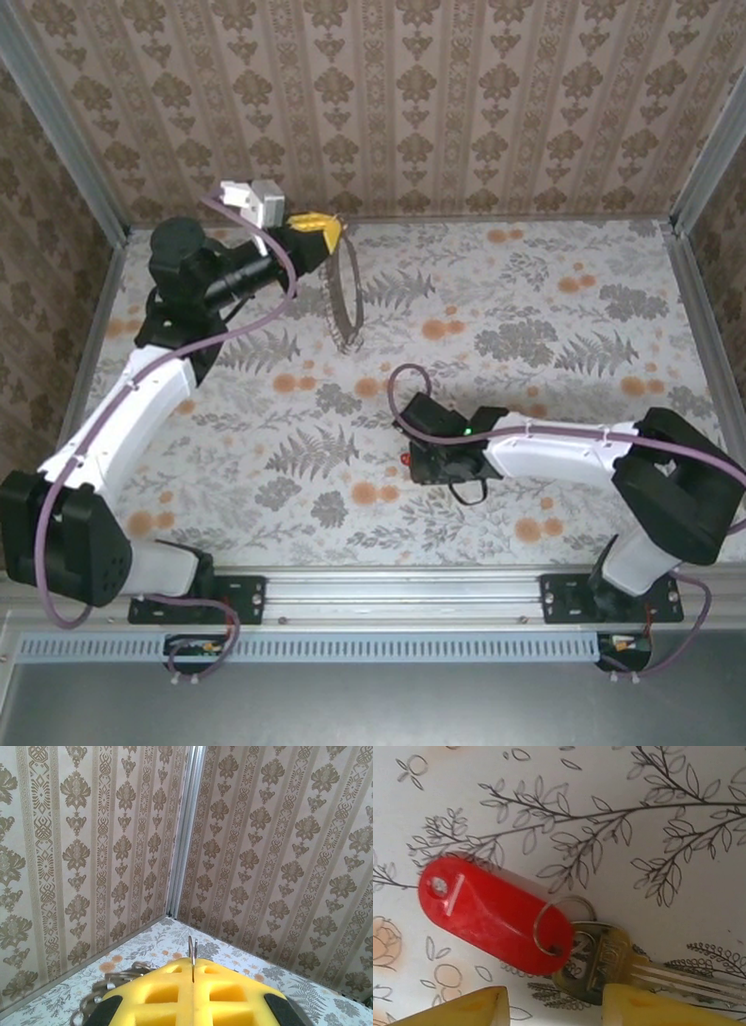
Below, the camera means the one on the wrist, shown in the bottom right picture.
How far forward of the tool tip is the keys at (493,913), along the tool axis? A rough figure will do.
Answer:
2 centimetres.
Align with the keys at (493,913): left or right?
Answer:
Left.
